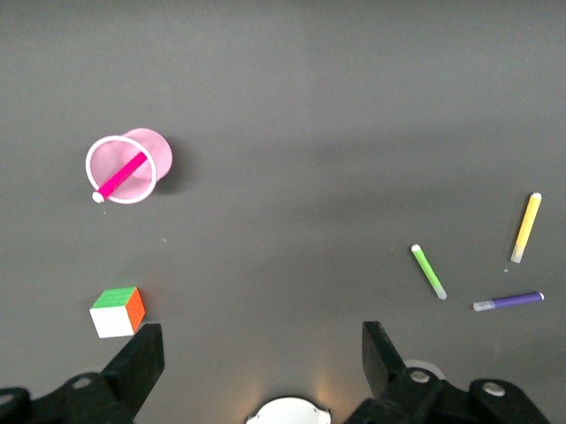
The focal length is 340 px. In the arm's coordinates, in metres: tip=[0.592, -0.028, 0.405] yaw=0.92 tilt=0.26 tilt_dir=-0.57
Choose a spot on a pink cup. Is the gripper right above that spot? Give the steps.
Pink cup: pixel (110, 152)
Going straight down, the gripper lands at: (272, 166)
Gap right in the picture ~ -0.230 m
Gap up in the picture ~ 0.038 m
Picture right, in the arm's axes = (cos(yaw), sin(yaw)) = (cos(0.92), sin(0.92)) = (0.606, 0.796)
Picture up, in the arm's axes = (-sin(yaw), cos(yaw)) = (-0.796, 0.606)
Move = gap right * picture right + gap up * picture up = -0.230 * (0.606, 0.796) + 0.038 * (-0.796, 0.606) = (-0.170, -0.160) m
New position = tip + move = (0.592, -0.028) + (-0.170, -0.160) = (0.422, -0.188) m
Distance to move = sqrt((-0.170)**2 + (-0.160)**2) = 0.233 m
Lined up (within 0.02 m)? 0.233 >= 0.02, so no
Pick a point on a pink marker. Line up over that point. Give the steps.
Pink marker: pixel (109, 187)
Going straight down, the gripper lands at: (272, 166)
Gap right in the picture ~ -0.215 m
Gap up in the picture ~ 0.001 m
Picture right, in the arm's axes = (cos(yaw), sin(yaw)) = (cos(0.92), sin(0.92)) = (0.606, 0.796)
Picture up, in the arm's axes = (-sin(yaw), cos(yaw)) = (-0.796, 0.606)
Move = gap right * picture right + gap up * picture up = -0.215 * (0.606, 0.796) + 0.001 * (-0.796, 0.606) = (-0.131, -0.171) m
New position = tip + move = (0.592, -0.028) + (-0.131, -0.171) = (0.461, -0.199) m
Distance to move = sqrt((-0.131)**2 + (-0.171)**2) = 0.215 m
Lined up to begin with (within 0.02 m)? 0.215 >= 0.02, so no
